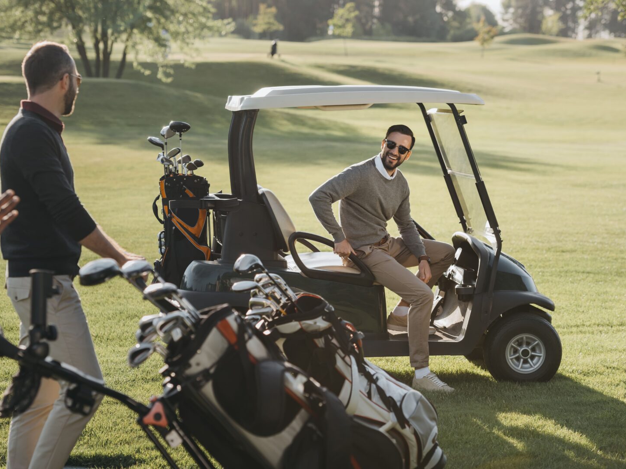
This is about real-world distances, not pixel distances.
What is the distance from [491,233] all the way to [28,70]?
3.23 meters

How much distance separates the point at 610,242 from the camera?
457 inches

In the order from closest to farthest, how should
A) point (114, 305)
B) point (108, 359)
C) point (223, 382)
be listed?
point (223, 382)
point (108, 359)
point (114, 305)

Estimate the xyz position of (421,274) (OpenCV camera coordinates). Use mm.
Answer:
(740, 274, 5293)

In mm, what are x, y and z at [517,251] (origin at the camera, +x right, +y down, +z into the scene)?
(2811, 230, 10731)

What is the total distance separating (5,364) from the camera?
544 cm

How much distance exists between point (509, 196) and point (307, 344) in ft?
46.8

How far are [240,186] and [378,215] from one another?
100 centimetres

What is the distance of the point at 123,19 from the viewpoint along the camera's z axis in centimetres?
3963

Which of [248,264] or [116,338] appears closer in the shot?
[248,264]

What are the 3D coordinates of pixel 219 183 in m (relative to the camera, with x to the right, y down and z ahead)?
(-2.14, -1.18, 17.64)

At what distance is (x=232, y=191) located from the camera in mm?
4840

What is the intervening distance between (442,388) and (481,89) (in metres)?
46.4

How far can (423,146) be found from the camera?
93.1 feet

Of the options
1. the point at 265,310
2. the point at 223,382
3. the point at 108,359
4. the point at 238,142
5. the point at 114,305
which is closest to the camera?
the point at 223,382

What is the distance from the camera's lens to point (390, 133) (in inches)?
199

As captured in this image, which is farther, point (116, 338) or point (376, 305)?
point (116, 338)

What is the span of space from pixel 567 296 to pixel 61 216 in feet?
20.7

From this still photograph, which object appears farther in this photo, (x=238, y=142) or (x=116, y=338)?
(x=116, y=338)

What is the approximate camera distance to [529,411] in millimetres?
4717

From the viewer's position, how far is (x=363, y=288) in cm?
500

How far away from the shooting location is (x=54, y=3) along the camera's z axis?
40.6m

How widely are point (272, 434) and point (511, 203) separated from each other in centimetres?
1391
